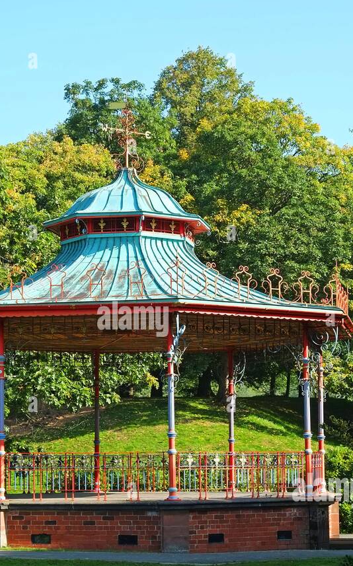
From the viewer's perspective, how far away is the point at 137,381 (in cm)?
3897

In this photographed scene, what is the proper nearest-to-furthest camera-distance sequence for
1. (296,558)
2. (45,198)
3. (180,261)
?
(296,558)
(180,261)
(45,198)

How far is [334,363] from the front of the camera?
4536 centimetres

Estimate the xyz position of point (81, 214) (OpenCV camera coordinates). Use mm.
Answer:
(-2287, -1655, 27032)

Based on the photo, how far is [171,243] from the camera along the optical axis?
2742 centimetres

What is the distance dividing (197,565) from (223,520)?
2.90 meters

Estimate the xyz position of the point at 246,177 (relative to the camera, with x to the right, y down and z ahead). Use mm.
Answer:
(3008, -4519, 48449)

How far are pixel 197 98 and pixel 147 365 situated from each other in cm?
2586

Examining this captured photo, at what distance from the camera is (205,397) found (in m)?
52.2

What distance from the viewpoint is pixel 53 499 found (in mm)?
24589

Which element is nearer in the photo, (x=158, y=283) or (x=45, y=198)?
(x=158, y=283)

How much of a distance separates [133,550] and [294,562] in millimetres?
3779

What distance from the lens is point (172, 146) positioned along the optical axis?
58.0m

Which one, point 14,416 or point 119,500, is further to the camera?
point 14,416

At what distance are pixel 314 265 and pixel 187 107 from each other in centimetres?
1912

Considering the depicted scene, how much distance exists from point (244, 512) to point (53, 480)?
455 centimetres

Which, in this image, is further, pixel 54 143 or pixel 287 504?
pixel 54 143

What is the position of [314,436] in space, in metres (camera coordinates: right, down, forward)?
(5.77, 6.42, 46.77)

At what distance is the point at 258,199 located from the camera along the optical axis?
1928 inches

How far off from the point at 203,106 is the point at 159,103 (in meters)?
2.85

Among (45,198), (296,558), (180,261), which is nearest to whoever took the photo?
(296,558)

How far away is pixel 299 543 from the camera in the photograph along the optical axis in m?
23.8

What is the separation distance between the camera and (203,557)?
21.7 m
